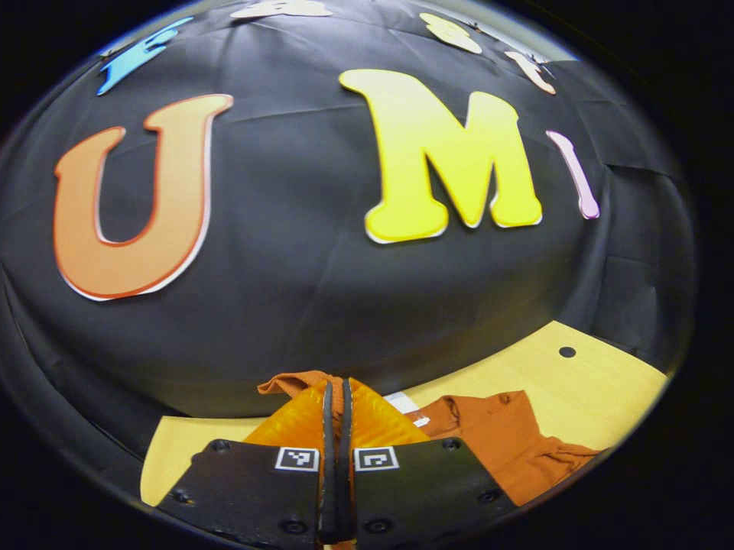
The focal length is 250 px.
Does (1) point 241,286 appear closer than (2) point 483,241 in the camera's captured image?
Yes

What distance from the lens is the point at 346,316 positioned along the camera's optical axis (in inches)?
11.67

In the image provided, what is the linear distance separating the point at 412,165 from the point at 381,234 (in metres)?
0.112

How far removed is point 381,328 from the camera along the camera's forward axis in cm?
32.0

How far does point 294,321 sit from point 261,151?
0.235 m

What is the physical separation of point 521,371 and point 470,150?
19.86 inches

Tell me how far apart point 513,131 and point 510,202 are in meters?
0.169

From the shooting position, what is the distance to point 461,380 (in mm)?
443

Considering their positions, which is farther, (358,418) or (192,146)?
(192,146)

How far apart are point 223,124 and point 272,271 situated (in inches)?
8.99

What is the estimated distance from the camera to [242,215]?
0.238m

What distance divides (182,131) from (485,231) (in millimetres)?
453

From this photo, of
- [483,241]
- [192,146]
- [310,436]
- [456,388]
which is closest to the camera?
[310,436]

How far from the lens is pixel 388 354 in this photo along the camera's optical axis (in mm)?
346

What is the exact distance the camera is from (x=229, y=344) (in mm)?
260

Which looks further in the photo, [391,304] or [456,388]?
[456,388]

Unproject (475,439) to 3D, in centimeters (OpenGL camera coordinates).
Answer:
(18.4, -29.2, -27.4)

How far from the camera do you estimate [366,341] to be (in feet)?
1.050

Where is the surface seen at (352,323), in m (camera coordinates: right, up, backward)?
(-0.018, -0.070, -0.302)

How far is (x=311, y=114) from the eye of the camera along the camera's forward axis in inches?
9.28

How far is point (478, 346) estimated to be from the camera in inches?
16.98

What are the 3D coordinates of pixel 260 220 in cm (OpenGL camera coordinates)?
(-11.6, 7.0, -24.5)

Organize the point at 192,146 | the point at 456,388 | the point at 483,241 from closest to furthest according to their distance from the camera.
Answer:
the point at 192,146
the point at 483,241
the point at 456,388
